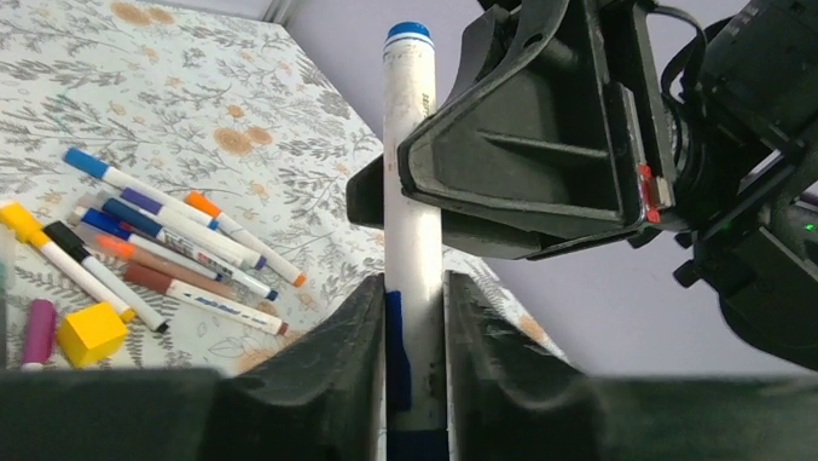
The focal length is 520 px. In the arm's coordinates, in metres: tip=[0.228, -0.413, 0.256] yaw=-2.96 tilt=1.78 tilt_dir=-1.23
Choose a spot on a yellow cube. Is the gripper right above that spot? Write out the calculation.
Yellow cube: pixel (92, 329)
Spot straight below the gripper: below the image
Gap right in the image ≈ -0.082 m
Gap up in the image ≈ 0.100 m
Image right, in the arm's axes = (cos(yaw), sin(yaw)) = (cos(-2.96), sin(-2.96)) = (-0.984, -0.181)
Image up, in the arm's axes = (-sin(yaw), cos(yaw)) = (0.181, -0.984)
Move = gap right × image right + gap up × image up = -0.082 × (-0.984, -0.181) + 0.100 × (0.181, -0.984) = (0.099, -0.084) m
Goal = tip + move = (0.228, -0.413) + (0.099, -0.084) = (0.327, -0.497) m
Length of the move = √(0.099² + (-0.084)²) = 0.130 m
Lined up (within 0.02 m)? 0.130 ≥ 0.02, so no
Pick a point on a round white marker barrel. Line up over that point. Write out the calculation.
Round white marker barrel: pixel (416, 353)
Spot straight below the gripper: below the image
Gap right in the image ≈ -0.005 m
Gap up in the image ≈ -0.032 m (measured in the arm's xy plane; from this camera angle, the point appears above the landing spot)
Image right, in the arm's axes = (cos(yaw), sin(yaw)) = (cos(-2.96), sin(-2.96)) = (-0.984, -0.181)
Image up, in the arm's axes = (-sin(yaw), cos(yaw)) = (0.181, -0.984)
Move = gap right × image right + gap up × image up = -0.005 × (-0.984, -0.181) + (-0.032) × (0.181, -0.984) = (-0.001, 0.032) m
Goal = tip + move = (0.228, -0.413) + (-0.001, 0.032) = (0.227, -0.381) m
Length of the move = √((-0.001)² + 0.032²) = 0.032 m
Already lined up (within 0.02 m)? 0.032 ≥ 0.02, so no
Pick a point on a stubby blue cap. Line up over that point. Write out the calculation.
Stubby blue cap: pixel (77, 159)
Spot straight below the gripper: below the image
Gap right in the image ≈ -0.163 m
Gap up in the image ≈ 0.240 m
Image right, in the arm's axes = (cos(yaw), sin(yaw)) = (cos(-2.96), sin(-2.96)) = (-0.984, -0.181)
Image up, in the arm's axes = (-sin(yaw), cos(yaw)) = (0.181, -0.984)
Move = gap right × image right + gap up × image up = -0.163 × (-0.984, -0.181) + 0.240 × (0.181, -0.984) = (0.204, -0.207) m
Goal = tip + move = (0.228, -0.413) + (0.204, -0.207) = (0.432, -0.620) m
Length of the move = √(0.204² + (-0.207)²) = 0.291 m
Already lined up (within 0.02 m)? 0.291 ≥ 0.02, so no
